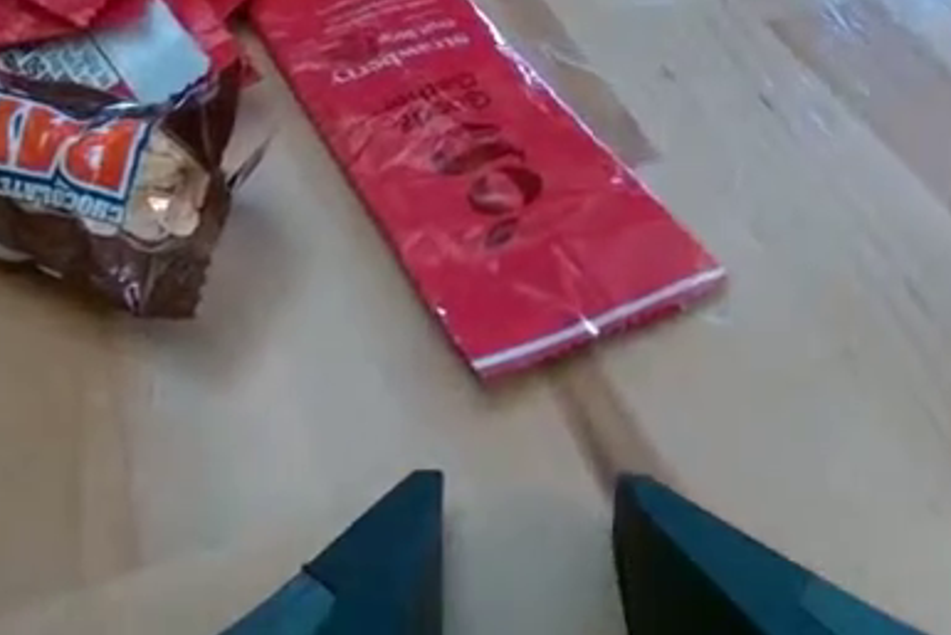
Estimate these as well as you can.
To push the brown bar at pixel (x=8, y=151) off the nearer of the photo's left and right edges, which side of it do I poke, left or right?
Right.
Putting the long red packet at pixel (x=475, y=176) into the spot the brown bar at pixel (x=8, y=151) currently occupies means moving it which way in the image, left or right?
Left.
